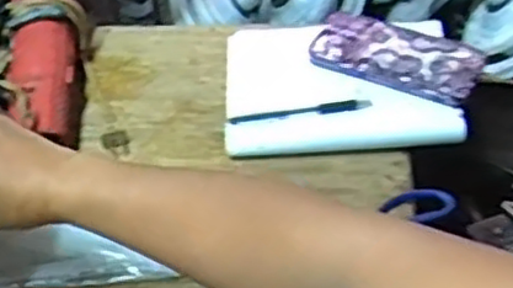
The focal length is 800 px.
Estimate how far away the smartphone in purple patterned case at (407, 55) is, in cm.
79.9
